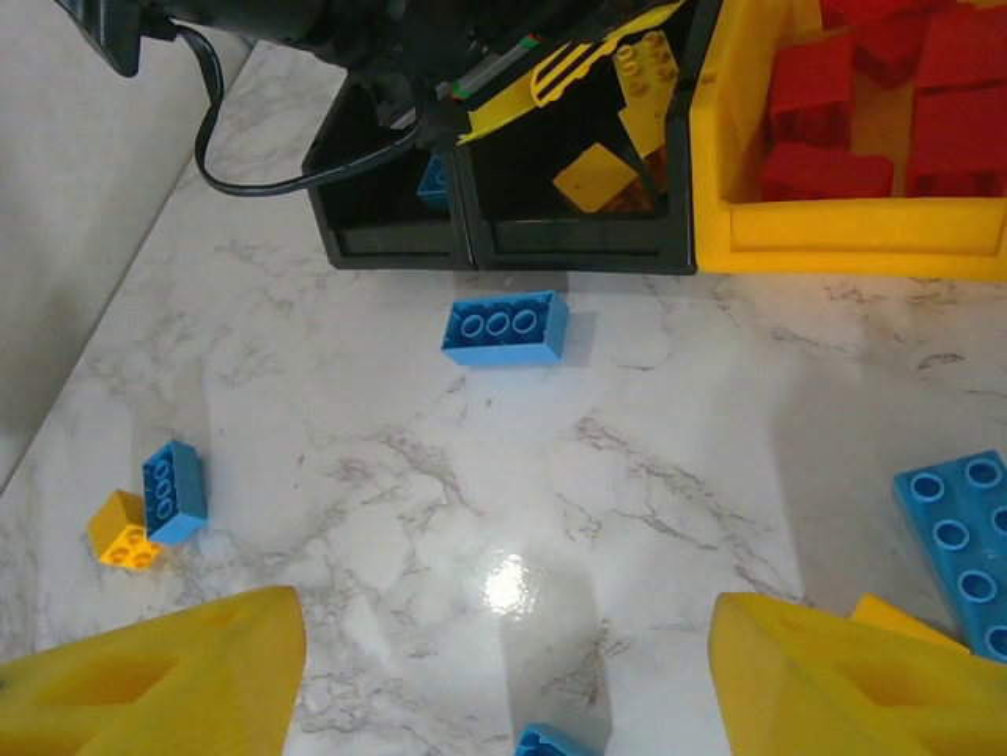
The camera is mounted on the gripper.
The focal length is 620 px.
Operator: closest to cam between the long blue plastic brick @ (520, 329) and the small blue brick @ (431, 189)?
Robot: The long blue plastic brick is the nearer one.
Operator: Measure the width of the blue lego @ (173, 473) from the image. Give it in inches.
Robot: Close to 1.6 inches.
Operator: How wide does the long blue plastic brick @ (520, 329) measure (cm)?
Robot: Roughly 3.6 centimetres.
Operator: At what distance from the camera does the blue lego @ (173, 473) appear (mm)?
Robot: 412 millimetres.
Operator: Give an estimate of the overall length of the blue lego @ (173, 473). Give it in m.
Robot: It measures roughly 0.071 metres.
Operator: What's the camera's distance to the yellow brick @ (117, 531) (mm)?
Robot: Its depth is about 394 millimetres.
